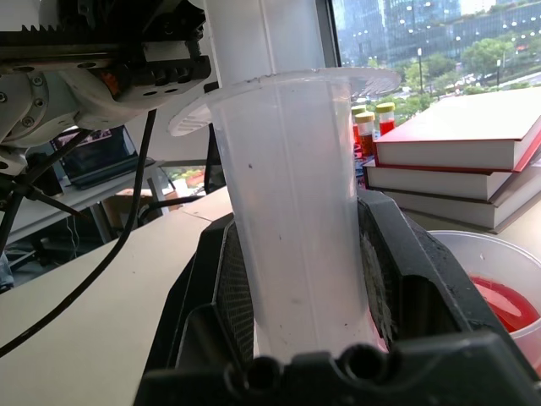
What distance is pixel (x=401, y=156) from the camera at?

Close to 46.1 centimetres.

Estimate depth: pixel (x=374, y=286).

About 7.9 centimetres from the camera.

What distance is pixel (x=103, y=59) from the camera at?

Approximately 12.3 centimetres.

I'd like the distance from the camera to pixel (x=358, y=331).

8.9 centimetres.

